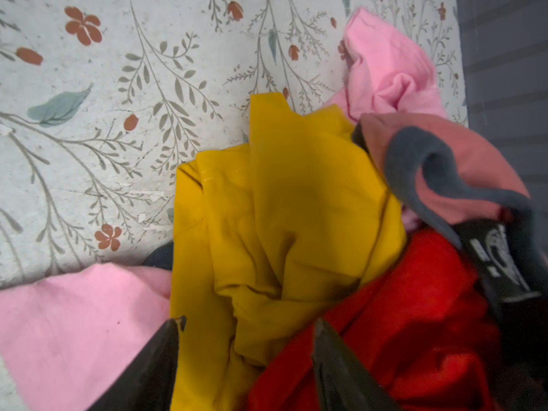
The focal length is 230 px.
Would you say the spot at pixel column 329, row 114 or the red cloth near column 411, row 302 is farther from the camera? The spot at pixel column 329, row 114.
What's the depth to the spot at pixel column 28, row 332? Approx. 3.9 inches.
Which is nearer in depth, the spot at pixel column 464, row 63 or the spot at pixel column 4, row 210? The spot at pixel column 4, row 210.
Can you tell how far the spot at pixel column 470, row 99 is from the camera? Approx. 15.7 inches.
